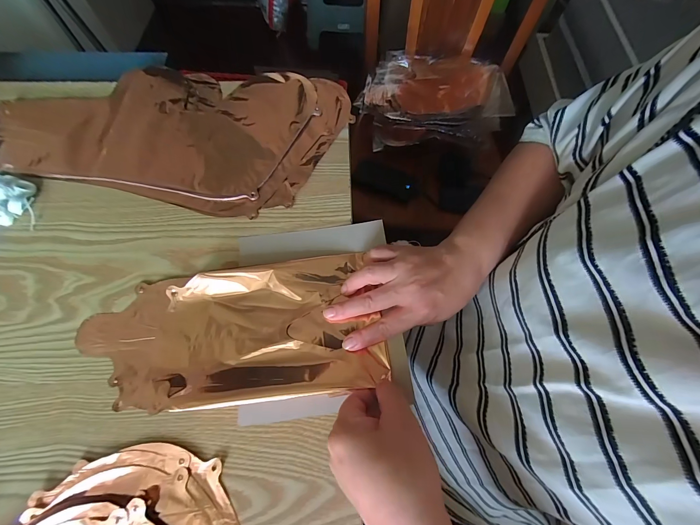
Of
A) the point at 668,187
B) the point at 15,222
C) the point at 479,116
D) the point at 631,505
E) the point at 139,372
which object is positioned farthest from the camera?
the point at 479,116

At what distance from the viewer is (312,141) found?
39.5 centimetres

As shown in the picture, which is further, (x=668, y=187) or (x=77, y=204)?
(x=77, y=204)

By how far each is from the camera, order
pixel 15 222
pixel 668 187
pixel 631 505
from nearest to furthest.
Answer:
pixel 631 505 → pixel 668 187 → pixel 15 222

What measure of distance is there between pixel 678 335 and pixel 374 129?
0.695 meters

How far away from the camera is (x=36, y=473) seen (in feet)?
0.852

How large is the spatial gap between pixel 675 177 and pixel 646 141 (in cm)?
4.4

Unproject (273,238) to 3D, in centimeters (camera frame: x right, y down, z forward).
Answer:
(-8.7, -2.8, 34.2)

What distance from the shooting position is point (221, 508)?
252mm

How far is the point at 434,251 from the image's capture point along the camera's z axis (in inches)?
11.67

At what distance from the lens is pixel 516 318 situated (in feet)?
0.816

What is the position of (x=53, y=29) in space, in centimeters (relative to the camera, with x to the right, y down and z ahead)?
(-87.2, -68.6, 88.1)

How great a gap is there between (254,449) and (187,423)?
0.066 m

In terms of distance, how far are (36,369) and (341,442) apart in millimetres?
309

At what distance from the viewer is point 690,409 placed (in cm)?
14.0

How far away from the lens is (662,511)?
0.140 metres

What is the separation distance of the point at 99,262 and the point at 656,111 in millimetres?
515

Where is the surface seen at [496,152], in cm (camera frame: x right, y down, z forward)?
(36.1, -27.0, 73.4)

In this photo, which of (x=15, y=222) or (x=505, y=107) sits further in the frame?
(x=505, y=107)

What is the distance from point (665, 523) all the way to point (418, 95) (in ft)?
2.637

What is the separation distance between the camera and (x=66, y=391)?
11.16 inches

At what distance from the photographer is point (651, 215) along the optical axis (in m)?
0.181

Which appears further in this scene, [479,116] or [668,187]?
[479,116]
